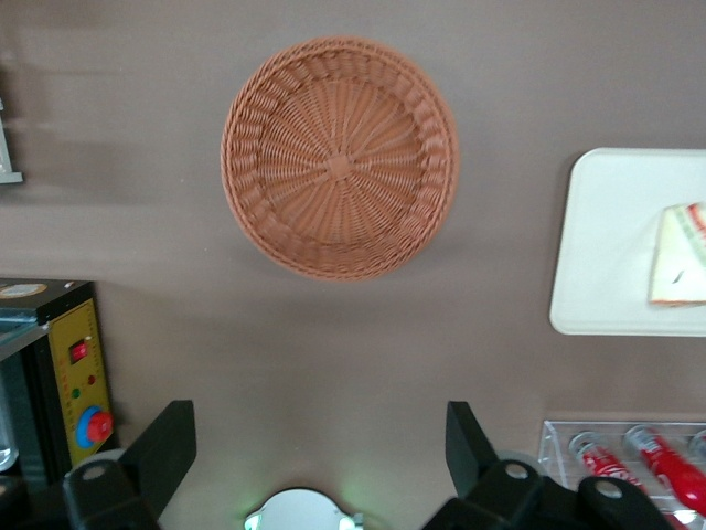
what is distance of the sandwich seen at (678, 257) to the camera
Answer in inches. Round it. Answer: Looks like 22 inches.
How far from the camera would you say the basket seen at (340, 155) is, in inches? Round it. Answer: About 22 inches from the camera.
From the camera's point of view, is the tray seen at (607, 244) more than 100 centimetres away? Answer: nope
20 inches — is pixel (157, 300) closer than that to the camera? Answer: nope
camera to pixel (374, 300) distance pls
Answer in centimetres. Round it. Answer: 63 centimetres, roughly.
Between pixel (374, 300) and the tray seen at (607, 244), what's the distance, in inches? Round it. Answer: Estimated: 13 inches.
